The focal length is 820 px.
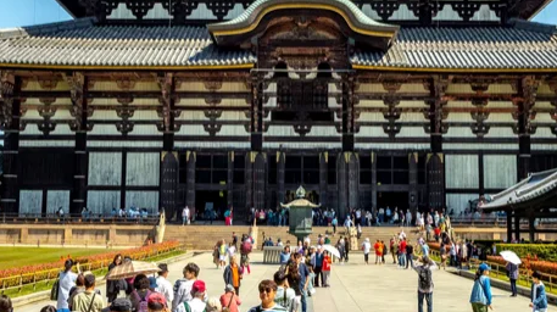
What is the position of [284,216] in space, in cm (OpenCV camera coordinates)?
(33, 325, 4434)

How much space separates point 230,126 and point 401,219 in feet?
35.5

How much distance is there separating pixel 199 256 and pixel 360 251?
27.1 ft

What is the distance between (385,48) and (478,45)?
219 inches

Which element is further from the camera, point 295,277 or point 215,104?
point 215,104

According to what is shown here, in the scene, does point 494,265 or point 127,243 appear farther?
point 127,243

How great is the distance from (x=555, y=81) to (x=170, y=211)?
22.3m

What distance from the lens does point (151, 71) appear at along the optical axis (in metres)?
43.2

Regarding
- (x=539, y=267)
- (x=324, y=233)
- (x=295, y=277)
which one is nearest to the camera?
(x=295, y=277)

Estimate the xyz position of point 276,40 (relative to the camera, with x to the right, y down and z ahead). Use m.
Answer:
(-0.14, -6.39, 44.98)

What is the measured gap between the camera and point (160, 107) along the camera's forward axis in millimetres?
45555

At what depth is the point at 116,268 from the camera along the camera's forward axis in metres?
17.2

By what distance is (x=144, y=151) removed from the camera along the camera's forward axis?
4604 cm

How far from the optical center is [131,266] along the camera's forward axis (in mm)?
17970

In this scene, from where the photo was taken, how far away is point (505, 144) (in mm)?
46069

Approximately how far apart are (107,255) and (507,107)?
25.5 meters

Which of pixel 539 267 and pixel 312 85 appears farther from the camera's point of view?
pixel 312 85

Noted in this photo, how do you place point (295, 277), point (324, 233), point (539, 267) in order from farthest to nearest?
point (324, 233) > point (539, 267) > point (295, 277)

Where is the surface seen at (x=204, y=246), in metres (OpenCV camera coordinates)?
(-3.78, 4.60, 41.75)

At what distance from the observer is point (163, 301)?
970 cm

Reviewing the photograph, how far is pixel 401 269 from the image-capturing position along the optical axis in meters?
34.0

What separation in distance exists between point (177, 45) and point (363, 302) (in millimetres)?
26040

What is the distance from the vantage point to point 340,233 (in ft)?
136
